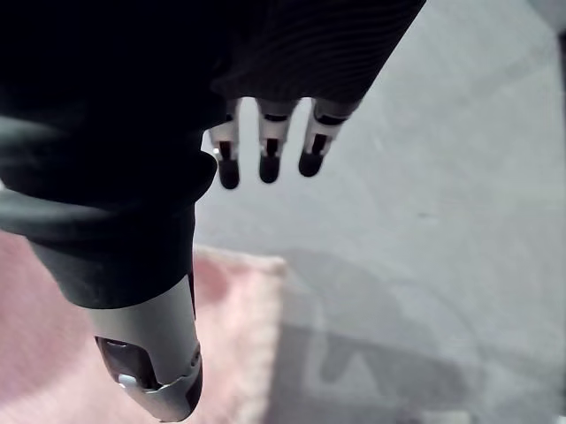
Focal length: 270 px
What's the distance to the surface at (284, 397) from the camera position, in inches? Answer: 9.7
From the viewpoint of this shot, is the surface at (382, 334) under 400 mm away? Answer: Yes.
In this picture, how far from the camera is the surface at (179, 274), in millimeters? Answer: 69
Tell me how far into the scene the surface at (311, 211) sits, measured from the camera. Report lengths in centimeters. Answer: 28.1
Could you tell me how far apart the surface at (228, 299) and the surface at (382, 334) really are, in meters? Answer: 0.176
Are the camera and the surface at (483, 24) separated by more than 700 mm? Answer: No.
